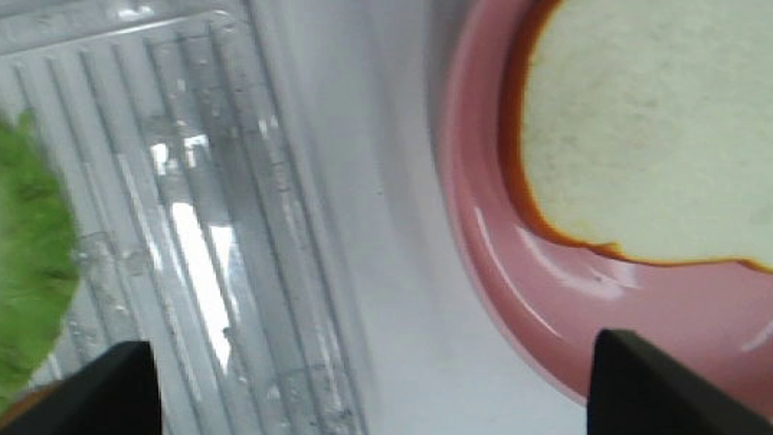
<question>Find the depth of the plate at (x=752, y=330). In centimeters, please. Answer in a sentence.</question>
<answer>Measured from the camera, the plate is 29.0cm away.</answer>
<question>What tool-frame translation puts the tip on the bread slice (centimeters)? Answer in a sentence.</question>
<answer>Getting the fingertips onto the bread slice requires moving 10.7cm right, 0.6cm up and 14.1cm forward.</answer>
<question>Where does the plate sit laterally compared with the fingertips (centimeters)? Answer in a sentence.</question>
<answer>Lining my fingers up with the plate takes a sideways move of 15.7cm right.</answer>
